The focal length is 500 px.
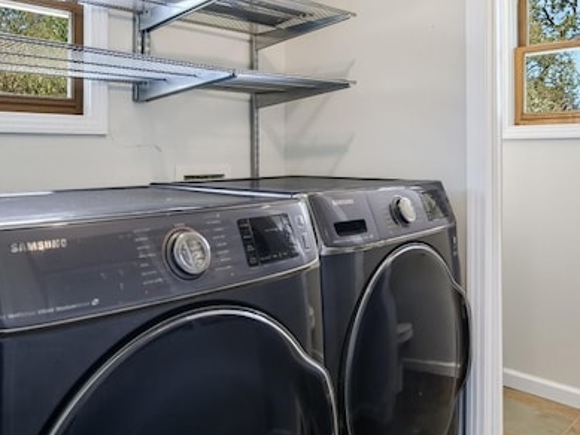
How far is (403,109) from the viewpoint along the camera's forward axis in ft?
6.28

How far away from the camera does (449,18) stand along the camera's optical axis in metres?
1.77

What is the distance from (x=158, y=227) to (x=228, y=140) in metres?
1.31

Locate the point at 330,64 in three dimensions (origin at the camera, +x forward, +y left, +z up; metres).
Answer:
(2.11, -0.17, 0.65)

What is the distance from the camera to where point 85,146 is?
1615 millimetres

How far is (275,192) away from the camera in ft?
4.16

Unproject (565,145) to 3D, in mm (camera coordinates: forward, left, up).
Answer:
(2493, -1295, 351)

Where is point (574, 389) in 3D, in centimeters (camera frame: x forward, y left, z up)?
(257, -131, -78)

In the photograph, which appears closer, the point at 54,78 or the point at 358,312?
the point at 358,312

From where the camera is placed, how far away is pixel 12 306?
632 millimetres

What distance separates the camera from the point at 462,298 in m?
1.65

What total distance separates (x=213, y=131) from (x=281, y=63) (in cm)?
52

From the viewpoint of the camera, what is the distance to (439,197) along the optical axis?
1627 mm

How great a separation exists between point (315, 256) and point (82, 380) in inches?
21.5

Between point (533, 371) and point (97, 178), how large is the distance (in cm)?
228

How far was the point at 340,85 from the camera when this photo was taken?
1882mm

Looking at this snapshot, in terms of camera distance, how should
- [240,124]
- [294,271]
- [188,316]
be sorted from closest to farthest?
[188,316], [294,271], [240,124]

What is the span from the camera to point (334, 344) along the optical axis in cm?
118

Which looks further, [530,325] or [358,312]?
[530,325]

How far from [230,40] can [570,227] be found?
5.95 ft

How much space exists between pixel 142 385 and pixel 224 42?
1.60 m

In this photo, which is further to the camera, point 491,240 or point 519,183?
point 519,183

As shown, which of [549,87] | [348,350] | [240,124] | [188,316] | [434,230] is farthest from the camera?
[549,87]
